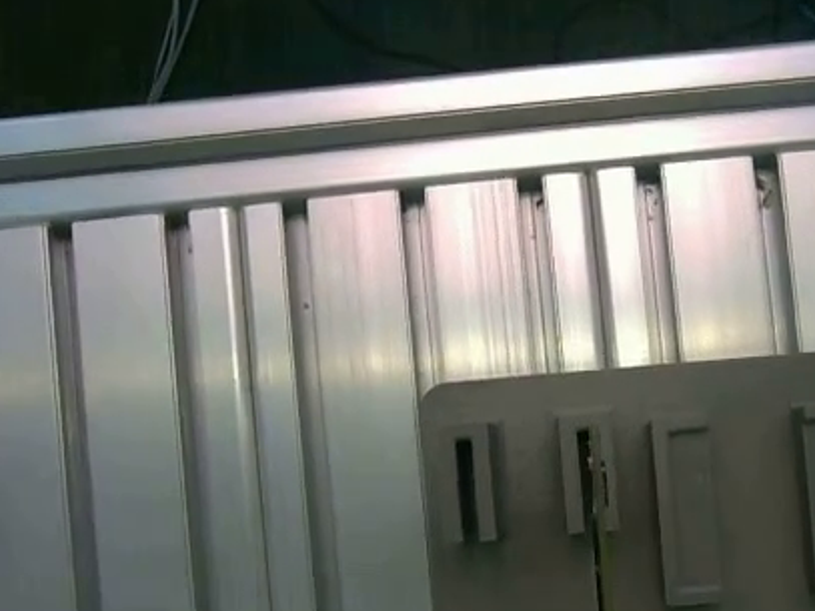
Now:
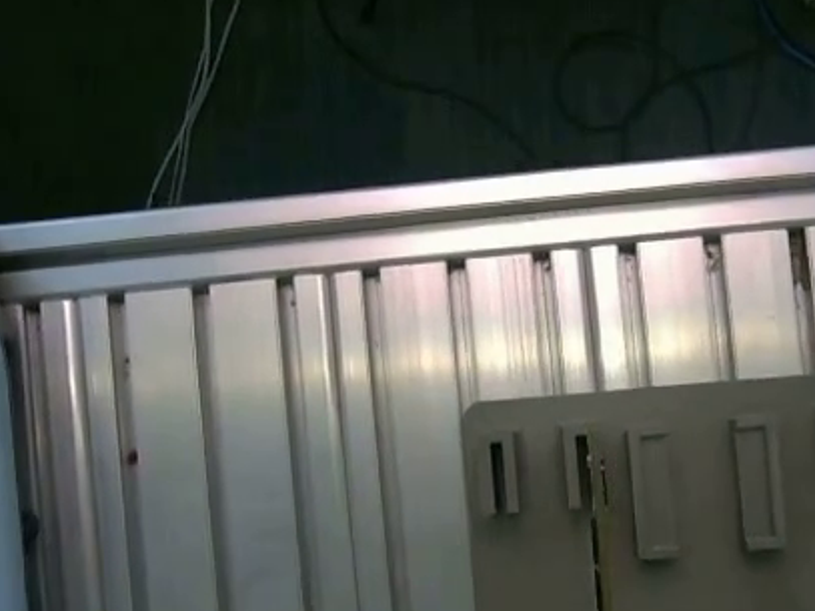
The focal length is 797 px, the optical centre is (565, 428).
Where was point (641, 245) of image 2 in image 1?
[668, 168]
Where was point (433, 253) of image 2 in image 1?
[382, 179]
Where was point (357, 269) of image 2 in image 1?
[276, 201]
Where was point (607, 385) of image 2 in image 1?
[621, 361]
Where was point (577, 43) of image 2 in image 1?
[578, 9]
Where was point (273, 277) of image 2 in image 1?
[160, 212]
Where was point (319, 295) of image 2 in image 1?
[224, 237]
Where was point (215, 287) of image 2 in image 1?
[80, 226]
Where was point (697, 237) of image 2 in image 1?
[745, 157]
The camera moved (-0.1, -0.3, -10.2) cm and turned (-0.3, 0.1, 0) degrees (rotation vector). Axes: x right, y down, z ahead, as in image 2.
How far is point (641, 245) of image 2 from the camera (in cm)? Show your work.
Same point in image 1: (668, 168)
Lens distortion: small
Corrected for the turn = (668, 168) rotated by (0.3, -0.1, 0) degrees = (667, 163)
Shift in y = 163 − 245 = -82 px
Pixels from centre = 163 − 428 = -265 px
Depth = (focal length × move down − pixels from centre × move ahead) / shift = (797 × (-0.3) − (-265) × (-10.2)) / (-82) = (-239.1 − 2703) / (-82) = -2942.1 / (-82) = 35.9 cm
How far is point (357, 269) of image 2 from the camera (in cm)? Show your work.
Same point in image 1: (276, 201)
Lens distortion: small
Corrected for the turn = (276, 201) rotated by (0.3, -0.1, 0) degrees = (274, 196)
Shift in x = 274 − 357 = -83 px
Pixels from centre = 274 − 565 = -291 px
Depth = (focal length × move right − pixels from centre × move ahead) / shift = (797 × (-0.1) − (-291) × (-10.2)) / (-83) = (-79.7 − 2968.2) / (-83) = -3047.9 / (-83) = 36.7 cm
